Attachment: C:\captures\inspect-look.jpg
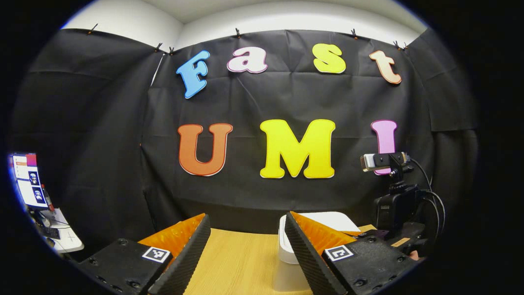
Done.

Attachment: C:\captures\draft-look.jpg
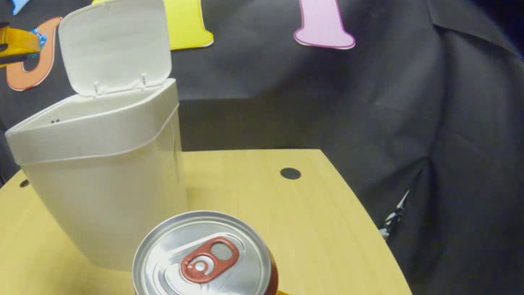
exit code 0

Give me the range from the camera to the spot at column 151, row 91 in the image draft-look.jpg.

0.32 meters

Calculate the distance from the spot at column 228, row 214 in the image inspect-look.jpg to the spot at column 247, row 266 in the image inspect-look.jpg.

0.37 meters

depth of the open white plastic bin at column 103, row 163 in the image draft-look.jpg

0.18 meters

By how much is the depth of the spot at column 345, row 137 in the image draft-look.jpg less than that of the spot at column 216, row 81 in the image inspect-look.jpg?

0.18 meters

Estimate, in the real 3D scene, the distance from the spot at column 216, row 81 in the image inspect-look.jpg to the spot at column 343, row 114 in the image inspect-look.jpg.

0.78 meters

